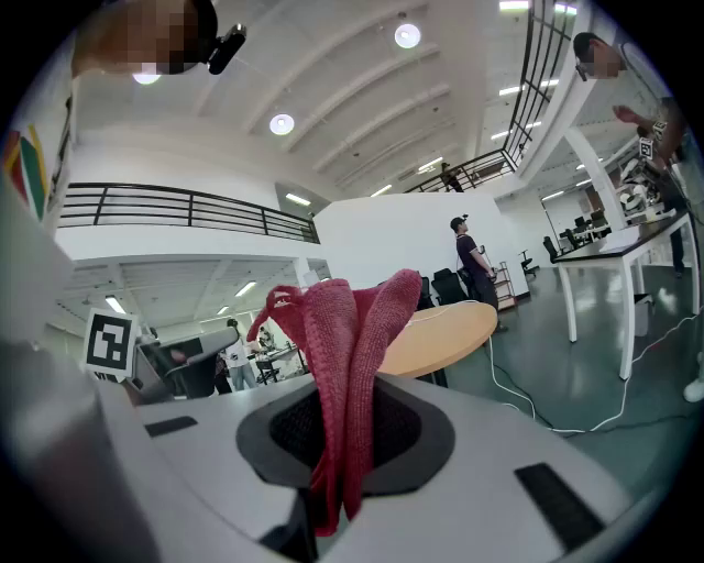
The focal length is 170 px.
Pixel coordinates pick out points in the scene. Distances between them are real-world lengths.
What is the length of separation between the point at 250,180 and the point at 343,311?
4.786 meters

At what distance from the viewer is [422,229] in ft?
10.391

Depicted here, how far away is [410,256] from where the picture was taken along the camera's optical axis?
10.774 ft

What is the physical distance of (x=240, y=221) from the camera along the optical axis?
2881mm

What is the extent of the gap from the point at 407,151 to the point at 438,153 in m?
1.327

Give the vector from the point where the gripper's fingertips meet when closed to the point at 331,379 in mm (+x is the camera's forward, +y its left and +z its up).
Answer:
(-32, 2, 8)

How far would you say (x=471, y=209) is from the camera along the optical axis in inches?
108.15

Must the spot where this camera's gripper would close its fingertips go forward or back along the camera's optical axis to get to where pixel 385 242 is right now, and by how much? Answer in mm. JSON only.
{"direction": "forward", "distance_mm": 3401}

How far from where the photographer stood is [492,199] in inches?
99.84

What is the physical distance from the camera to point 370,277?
369.0cm

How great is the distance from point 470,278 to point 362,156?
578.4cm

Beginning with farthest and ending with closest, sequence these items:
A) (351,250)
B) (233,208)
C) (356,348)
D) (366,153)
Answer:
1. (366,153)
2. (351,250)
3. (233,208)
4. (356,348)

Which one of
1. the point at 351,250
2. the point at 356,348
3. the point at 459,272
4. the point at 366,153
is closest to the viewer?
the point at 356,348

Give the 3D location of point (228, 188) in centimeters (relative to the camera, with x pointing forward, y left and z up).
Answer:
(282.2, 260.3, 213.4)

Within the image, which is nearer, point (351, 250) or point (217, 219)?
point (217, 219)

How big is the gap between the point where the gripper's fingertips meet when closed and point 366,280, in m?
3.655

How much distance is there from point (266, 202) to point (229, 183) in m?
0.985

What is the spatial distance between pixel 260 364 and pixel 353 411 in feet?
11.539

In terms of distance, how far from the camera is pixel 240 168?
311.6cm

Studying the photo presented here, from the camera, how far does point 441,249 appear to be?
303.2cm

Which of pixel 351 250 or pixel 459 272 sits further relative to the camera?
pixel 351 250

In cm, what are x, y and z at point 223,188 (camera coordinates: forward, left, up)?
(273.6, 265.0, 209.6)

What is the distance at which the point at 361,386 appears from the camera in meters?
0.078

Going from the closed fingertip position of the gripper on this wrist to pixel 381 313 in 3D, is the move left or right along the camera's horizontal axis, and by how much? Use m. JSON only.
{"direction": "right", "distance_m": 0.025}

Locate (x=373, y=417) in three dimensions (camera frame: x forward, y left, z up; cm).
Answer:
(7.8, -1.3, -7.1)

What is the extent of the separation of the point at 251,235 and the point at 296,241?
3.580 ft

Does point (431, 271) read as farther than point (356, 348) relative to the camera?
Yes
